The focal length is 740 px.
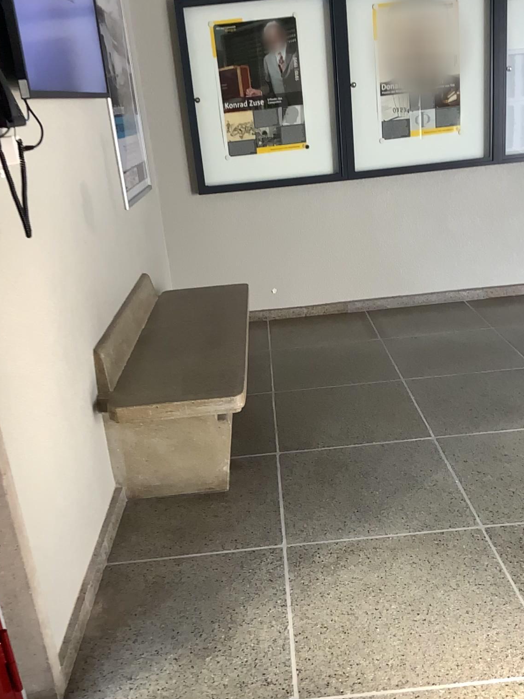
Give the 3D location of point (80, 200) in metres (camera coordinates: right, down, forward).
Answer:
(-0.69, -0.57, 2.85)

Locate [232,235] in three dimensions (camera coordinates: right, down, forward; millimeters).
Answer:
(-196, -752, 4908)

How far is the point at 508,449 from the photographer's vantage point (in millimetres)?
2966

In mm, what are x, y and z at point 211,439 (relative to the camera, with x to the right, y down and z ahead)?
(-194, 343, 2816)

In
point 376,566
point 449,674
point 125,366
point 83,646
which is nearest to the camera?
point 449,674

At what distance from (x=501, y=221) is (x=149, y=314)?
258 centimetres

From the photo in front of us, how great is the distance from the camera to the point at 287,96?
4.63m

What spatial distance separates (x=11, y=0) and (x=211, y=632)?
6.18 ft

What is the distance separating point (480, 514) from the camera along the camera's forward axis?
2545 millimetres

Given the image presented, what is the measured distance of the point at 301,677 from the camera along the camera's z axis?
1.90 metres

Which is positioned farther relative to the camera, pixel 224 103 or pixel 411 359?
pixel 224 103

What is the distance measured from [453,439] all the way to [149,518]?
131cm

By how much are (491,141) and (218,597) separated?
11.7 feet

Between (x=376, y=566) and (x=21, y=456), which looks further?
(x=376, y=566)

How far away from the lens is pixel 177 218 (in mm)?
4885

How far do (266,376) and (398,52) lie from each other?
2.20 meters

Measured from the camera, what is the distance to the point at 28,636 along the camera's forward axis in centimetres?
184

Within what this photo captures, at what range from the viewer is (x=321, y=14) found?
14.7 feet

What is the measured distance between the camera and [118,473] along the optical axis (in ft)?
9.44

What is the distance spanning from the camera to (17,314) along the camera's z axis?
2018mm

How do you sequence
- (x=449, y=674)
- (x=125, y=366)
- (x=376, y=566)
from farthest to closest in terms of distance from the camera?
(x=125, y=366) → (x=376, y=566) → (x=449, y=674)

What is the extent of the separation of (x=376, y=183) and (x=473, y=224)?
0.72 meters

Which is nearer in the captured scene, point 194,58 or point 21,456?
point 21,456
